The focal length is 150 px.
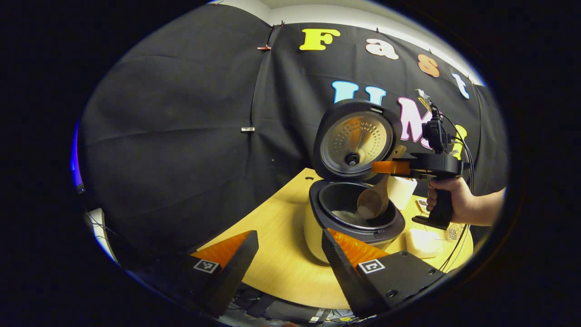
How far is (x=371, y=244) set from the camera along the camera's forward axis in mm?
196

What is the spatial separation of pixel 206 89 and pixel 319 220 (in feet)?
2.55

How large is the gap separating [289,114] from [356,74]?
1.783 ft

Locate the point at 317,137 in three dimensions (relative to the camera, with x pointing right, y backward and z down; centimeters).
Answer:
(6.3, -33.7, -7.9)

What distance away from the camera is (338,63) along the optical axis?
2.207 ft

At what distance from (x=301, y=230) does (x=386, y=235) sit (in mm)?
257

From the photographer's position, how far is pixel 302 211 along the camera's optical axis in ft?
1.64

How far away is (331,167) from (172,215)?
0.79 meters

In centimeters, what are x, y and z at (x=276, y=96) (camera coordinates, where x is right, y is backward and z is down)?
(-10.0, -87.8, -53.7)

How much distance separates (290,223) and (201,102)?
72.0 centimetres

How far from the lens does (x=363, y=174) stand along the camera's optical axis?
1.312ft

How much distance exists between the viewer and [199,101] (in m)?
0.53

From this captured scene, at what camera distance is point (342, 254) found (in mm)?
88

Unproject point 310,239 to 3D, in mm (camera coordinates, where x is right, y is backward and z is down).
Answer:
(43, -288, 188)

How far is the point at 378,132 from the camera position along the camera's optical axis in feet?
1.05

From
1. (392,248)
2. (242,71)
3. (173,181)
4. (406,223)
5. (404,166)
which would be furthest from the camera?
(242,71)

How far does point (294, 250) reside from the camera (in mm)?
322

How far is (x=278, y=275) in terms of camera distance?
23.6 cm

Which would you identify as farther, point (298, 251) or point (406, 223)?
point (406, 223)

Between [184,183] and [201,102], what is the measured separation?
46.1cm

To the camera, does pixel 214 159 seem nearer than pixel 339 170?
No

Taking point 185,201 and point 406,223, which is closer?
point 406,223

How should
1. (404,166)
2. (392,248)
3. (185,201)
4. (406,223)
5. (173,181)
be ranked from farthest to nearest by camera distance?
(185,201), (173,181), (406,223), (392,248), (404,166)
